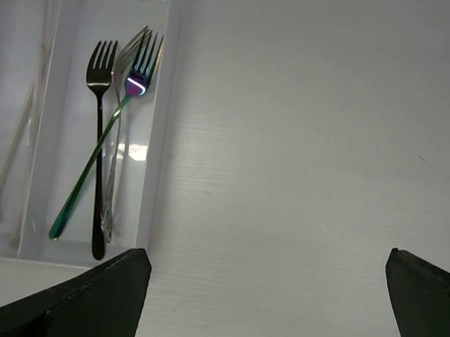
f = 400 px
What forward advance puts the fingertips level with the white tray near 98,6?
317 mm

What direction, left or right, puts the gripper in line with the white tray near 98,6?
left

